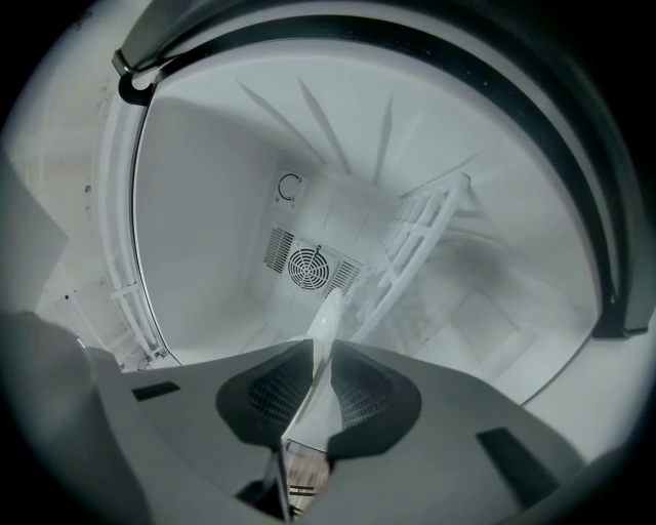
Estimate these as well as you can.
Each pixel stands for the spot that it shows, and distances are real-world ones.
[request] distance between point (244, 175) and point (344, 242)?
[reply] 18.8 cm.
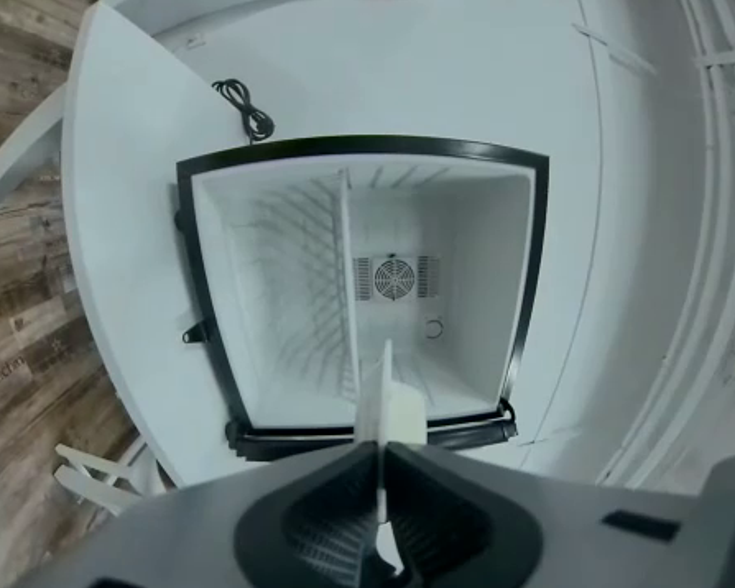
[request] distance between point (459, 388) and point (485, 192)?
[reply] 33.9 cm.
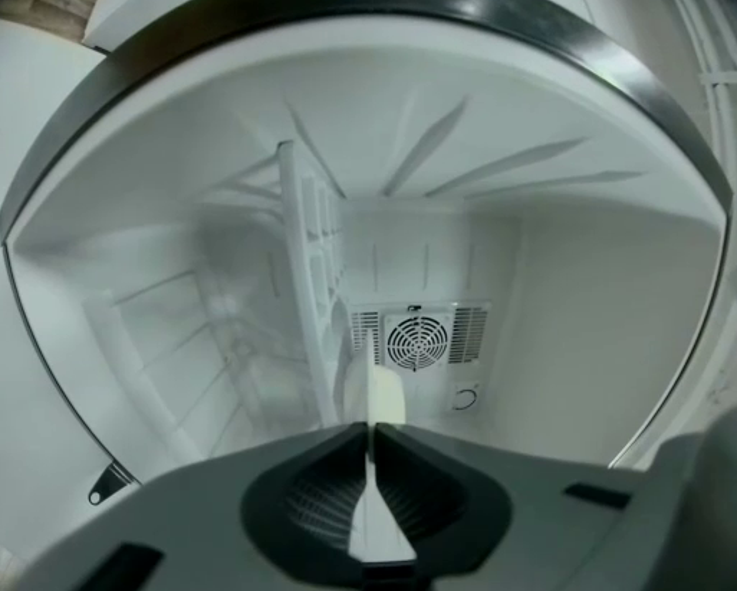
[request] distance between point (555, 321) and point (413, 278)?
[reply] 16.6 cm.
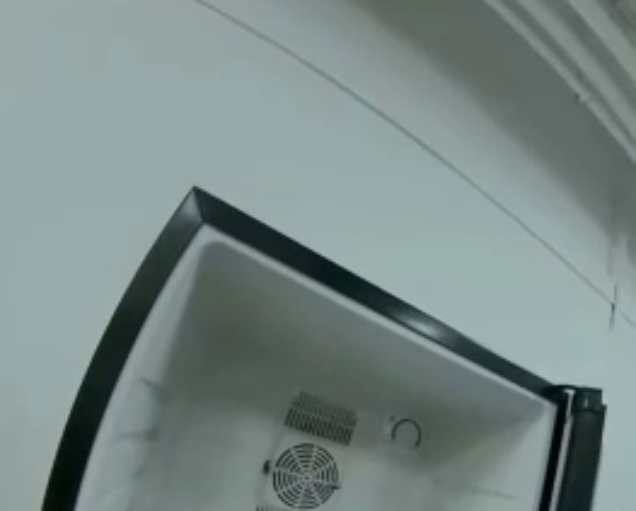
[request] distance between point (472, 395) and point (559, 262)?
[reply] 134.4 cm.
